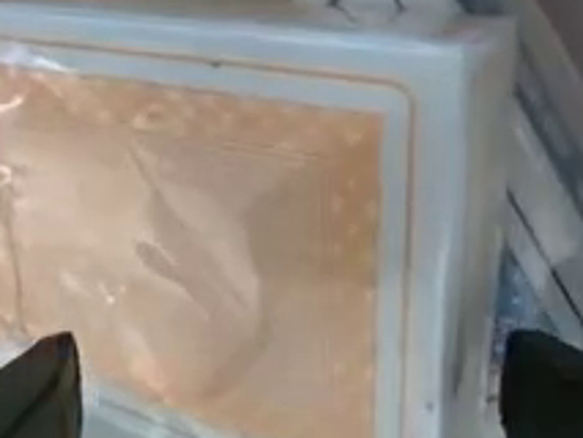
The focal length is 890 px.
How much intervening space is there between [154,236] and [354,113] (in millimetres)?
36

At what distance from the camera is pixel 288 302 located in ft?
0.361

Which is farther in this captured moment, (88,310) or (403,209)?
(88,310)

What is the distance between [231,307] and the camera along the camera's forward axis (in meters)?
0.115

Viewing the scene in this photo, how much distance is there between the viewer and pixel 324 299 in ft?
0.351

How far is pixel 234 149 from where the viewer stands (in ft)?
0.351

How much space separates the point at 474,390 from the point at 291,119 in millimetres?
41

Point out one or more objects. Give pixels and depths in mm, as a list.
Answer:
- orange-backed card pack (179, 280): 119 mm

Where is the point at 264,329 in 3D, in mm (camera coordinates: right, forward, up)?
(-4, 114, -14)

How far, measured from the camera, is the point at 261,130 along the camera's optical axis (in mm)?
104

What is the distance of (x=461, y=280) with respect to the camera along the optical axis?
100mm

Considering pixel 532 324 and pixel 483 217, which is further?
pixel 532 324

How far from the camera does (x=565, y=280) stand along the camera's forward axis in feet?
0.414

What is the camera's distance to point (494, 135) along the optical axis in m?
0.099

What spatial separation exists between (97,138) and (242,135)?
2.4 centimetres

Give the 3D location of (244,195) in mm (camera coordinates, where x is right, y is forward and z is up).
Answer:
(-6, 109, 3)

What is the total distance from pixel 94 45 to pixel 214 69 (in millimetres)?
19
